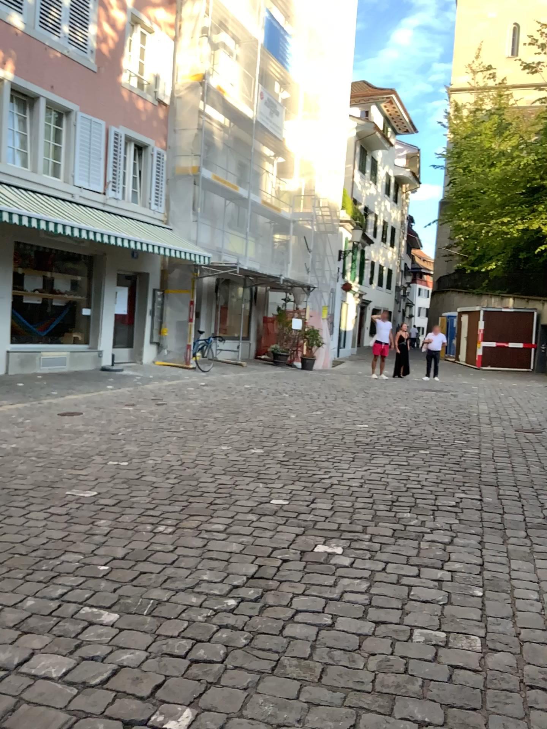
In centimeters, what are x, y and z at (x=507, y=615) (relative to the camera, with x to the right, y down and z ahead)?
(97, 107, 253)

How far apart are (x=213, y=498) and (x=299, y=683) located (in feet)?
6.82

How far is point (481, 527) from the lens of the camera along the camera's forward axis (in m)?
3.59

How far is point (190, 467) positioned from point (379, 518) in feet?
5.76

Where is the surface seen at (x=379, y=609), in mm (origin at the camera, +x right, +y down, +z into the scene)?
(448, 1065, 2570)

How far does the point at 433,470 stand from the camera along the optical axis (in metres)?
4.82

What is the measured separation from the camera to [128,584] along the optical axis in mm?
2795

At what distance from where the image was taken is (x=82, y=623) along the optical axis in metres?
2.44

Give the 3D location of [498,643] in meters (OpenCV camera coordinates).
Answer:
(0.86, 1.09, 2.31)

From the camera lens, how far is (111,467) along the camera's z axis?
4.88 metres

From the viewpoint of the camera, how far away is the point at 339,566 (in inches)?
118

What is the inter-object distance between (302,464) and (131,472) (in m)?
1.36

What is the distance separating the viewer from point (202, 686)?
206 centimetres

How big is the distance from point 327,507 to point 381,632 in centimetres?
154

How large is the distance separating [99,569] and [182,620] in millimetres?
676

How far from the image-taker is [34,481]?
14.7ft

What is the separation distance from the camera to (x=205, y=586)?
2770mm
